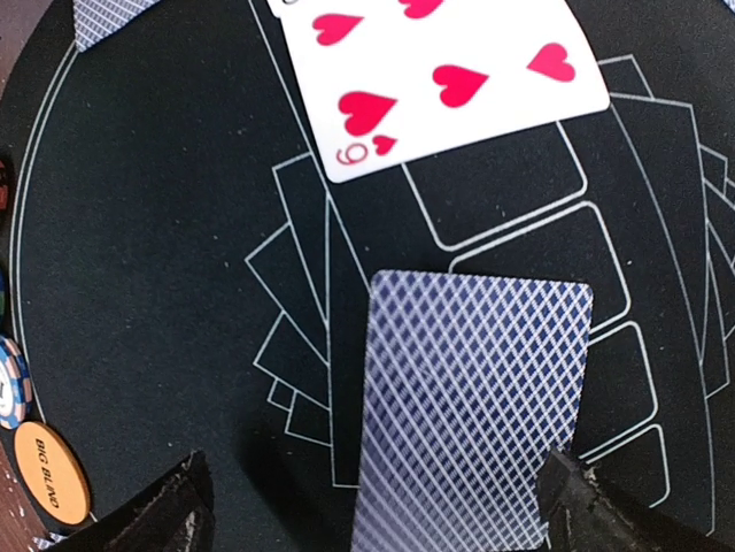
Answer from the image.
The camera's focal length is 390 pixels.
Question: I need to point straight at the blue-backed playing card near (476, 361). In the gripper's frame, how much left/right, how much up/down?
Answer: 0.9 inches to the right; 1.2 inches up

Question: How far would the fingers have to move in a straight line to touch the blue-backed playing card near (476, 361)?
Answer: 1.6 inches

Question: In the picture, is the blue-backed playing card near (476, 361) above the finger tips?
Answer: yes

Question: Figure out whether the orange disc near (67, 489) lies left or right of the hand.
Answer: left

